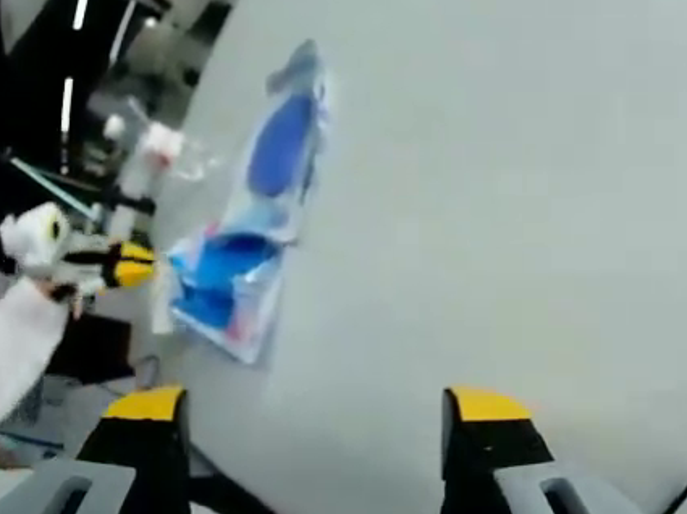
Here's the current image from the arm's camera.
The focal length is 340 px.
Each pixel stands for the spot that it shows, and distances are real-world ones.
Measured point to point, the spot at pixel (479, 172) and the spot at pixel (359, 264) are 9.3 cm apart.
Looking at the spot at pixel (466, 262) and the spot at pixel (354, 254), the one further back is the spot at pixel (354, 254).
The spot at pixel (479, 172) sits 17.1 cm from the camera.
The camera is separated from the spot at pixel (104, 172) by 381.8 cm.
The camera sees the spot at pixel (67, 151) at a depth of 340.8 cm.
